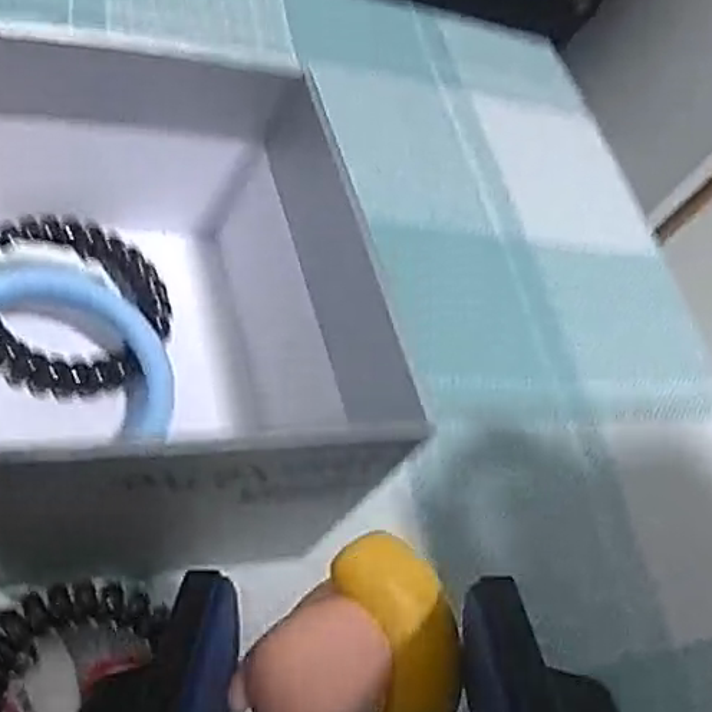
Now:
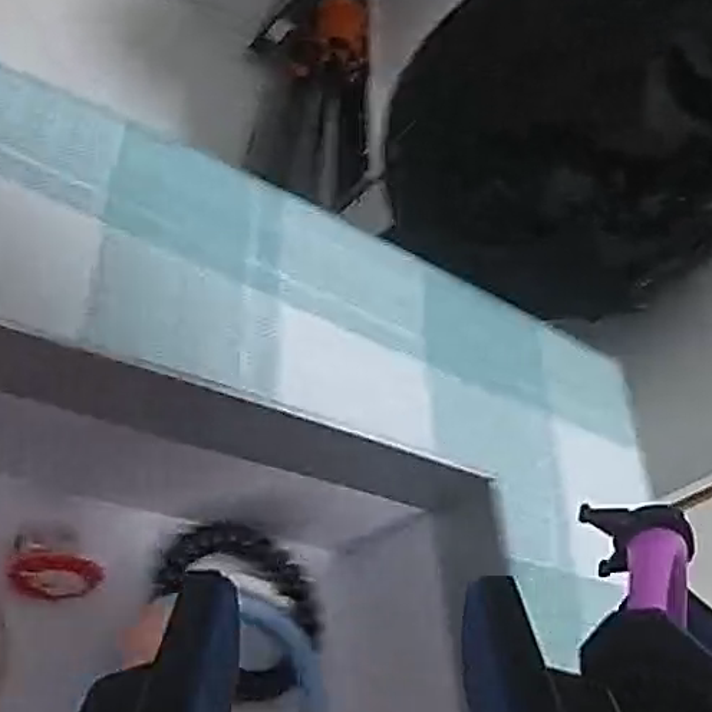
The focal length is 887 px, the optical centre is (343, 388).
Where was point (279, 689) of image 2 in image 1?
[120, 377]
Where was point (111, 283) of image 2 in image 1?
out of view
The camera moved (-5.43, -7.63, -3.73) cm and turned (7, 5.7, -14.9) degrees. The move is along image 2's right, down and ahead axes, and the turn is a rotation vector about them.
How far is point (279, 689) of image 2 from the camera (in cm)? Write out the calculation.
Match in image 1: (120, 377)
Lens distortion: too large to triangulate
Depth ≈ 23.1 cm
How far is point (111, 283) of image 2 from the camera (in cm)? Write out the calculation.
Match in image 1: out of view, so can't triangulate
Depth ≈ 26.7 cm
